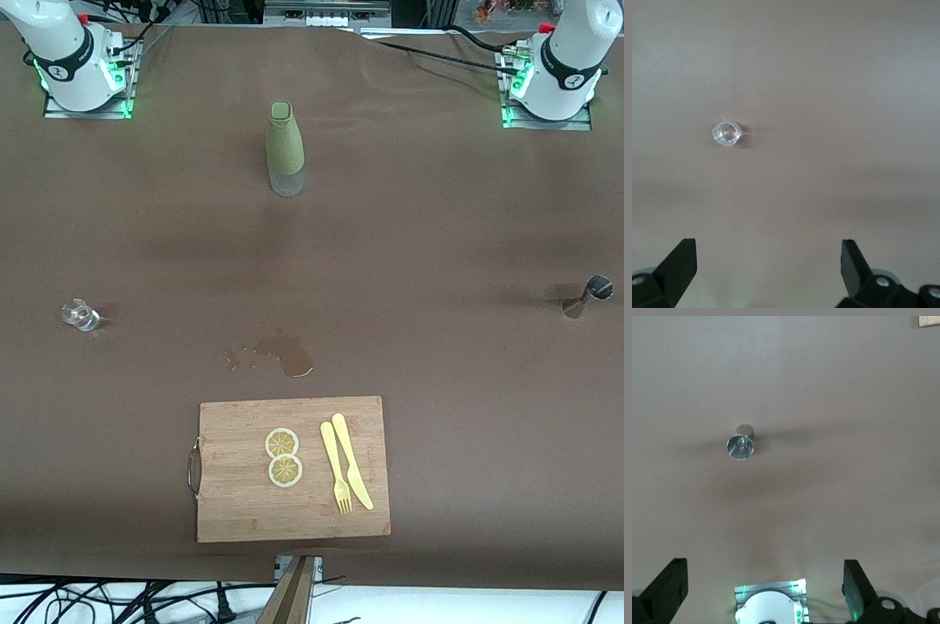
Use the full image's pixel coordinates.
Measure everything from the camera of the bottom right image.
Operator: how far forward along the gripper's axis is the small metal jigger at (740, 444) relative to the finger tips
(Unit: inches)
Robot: Close to 12.8 in.
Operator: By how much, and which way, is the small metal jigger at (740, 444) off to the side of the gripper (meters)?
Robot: It's 0.068 m left.
